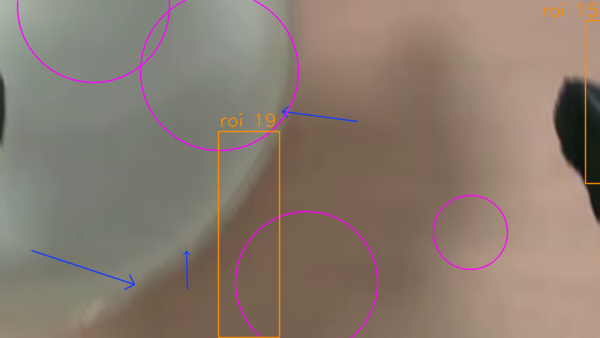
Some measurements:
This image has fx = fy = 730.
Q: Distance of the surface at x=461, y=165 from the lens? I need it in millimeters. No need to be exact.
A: 190
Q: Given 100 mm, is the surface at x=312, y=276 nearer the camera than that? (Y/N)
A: N
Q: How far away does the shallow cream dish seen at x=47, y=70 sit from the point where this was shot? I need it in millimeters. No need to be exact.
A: 211
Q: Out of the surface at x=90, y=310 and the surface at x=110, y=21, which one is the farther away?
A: surface at x=110, y=21
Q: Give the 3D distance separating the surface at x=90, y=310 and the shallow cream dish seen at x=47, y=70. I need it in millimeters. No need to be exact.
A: 77
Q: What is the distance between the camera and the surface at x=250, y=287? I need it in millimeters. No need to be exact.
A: 185
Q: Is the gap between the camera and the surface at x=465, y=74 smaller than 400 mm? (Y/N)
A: Y
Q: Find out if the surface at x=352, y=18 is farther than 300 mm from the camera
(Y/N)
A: N
